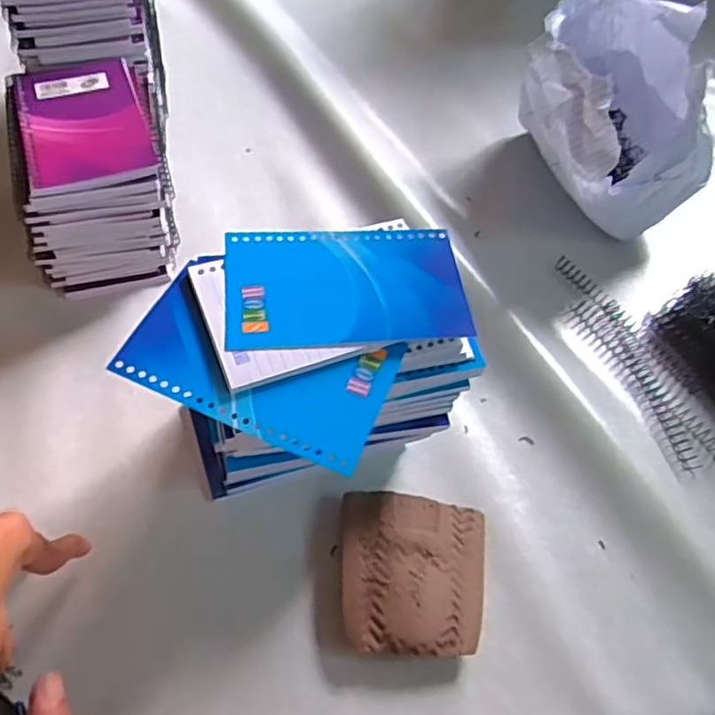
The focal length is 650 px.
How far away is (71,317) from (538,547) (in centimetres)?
37.5

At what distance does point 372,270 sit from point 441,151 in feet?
1.119

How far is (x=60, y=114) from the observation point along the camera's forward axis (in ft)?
1.483

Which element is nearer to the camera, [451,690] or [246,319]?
[246,319]

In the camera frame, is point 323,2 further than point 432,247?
Yes

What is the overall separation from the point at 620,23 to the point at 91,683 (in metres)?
0.692

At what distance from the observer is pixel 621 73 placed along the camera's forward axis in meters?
0.641

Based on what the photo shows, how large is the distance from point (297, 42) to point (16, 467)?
54.1 cm

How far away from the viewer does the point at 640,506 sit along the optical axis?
44.6 centimetres

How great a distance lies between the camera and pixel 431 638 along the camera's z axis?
37.6 cm

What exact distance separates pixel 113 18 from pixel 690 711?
606mm

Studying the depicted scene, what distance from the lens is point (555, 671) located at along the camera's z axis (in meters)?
0.391

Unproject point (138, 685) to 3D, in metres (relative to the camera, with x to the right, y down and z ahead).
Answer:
(-0.119, 0.177, 0.360)

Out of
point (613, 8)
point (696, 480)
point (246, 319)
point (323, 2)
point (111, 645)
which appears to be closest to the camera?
point (246, 319)

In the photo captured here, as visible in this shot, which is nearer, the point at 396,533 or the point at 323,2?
the point at 396,533

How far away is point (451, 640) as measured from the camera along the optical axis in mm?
379

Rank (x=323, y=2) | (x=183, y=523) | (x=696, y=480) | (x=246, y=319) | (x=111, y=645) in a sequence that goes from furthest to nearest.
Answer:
(x=323, y=2) > (x=696, y=480) > (x=183, y=523) > (x=111, y=645) > (x=246, y=319)

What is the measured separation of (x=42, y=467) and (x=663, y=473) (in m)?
0.423

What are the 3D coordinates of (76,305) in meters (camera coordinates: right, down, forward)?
(-0.217, -0.040, 0.499)

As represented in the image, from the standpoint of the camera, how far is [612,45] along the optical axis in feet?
2.106

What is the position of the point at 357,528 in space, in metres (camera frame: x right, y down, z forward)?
(0.000, 0.105, 0.407)

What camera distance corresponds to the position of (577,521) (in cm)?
44.2

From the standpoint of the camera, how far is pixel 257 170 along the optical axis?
0.606 meters
